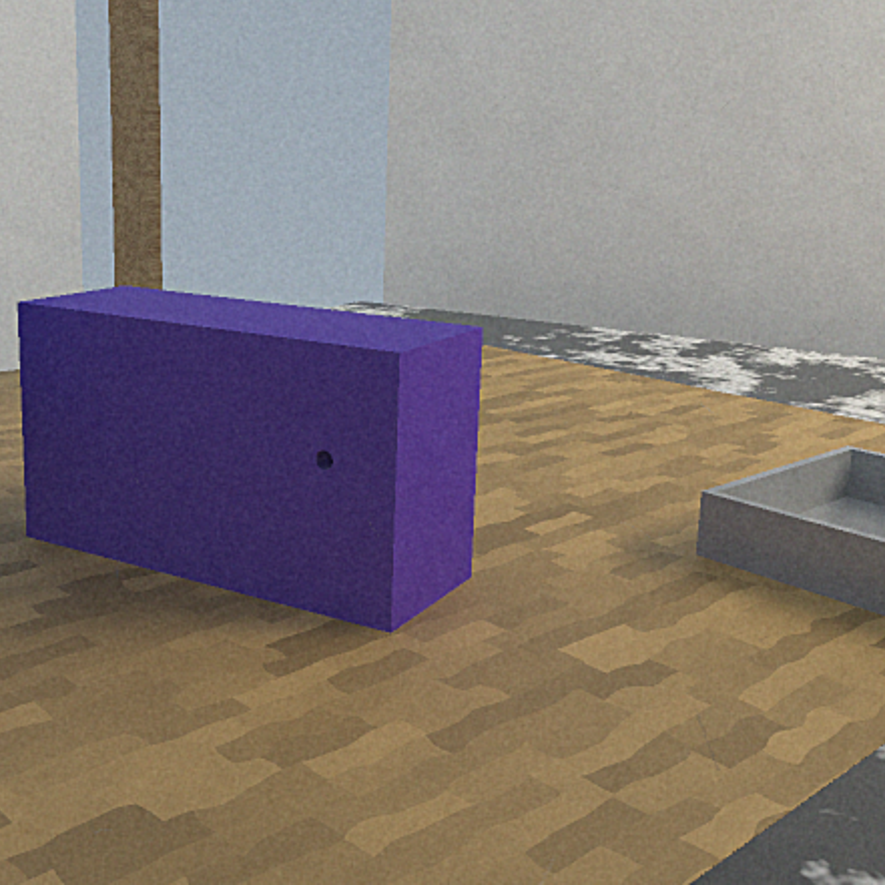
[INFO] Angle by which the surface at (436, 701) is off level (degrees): 0
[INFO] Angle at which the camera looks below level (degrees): 15
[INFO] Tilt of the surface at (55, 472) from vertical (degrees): 0
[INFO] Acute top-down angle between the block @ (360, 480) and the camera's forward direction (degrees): 64
